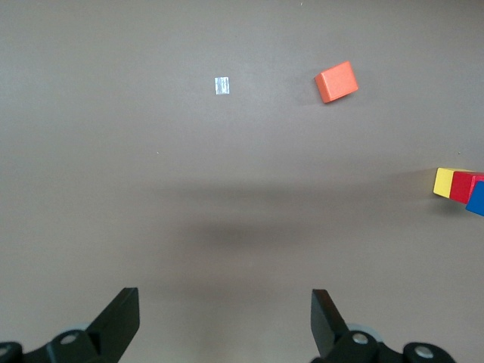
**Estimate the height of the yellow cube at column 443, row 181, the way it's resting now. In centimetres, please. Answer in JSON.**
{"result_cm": 4.0}

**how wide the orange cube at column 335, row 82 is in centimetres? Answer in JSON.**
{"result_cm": 5.7}

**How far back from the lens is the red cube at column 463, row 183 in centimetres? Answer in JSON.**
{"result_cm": 47.9}

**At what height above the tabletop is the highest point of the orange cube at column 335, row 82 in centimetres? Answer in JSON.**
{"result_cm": 5.3}

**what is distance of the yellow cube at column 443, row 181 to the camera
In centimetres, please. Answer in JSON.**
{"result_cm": 52.9}

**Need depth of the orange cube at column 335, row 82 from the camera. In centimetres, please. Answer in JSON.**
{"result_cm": 47.5}

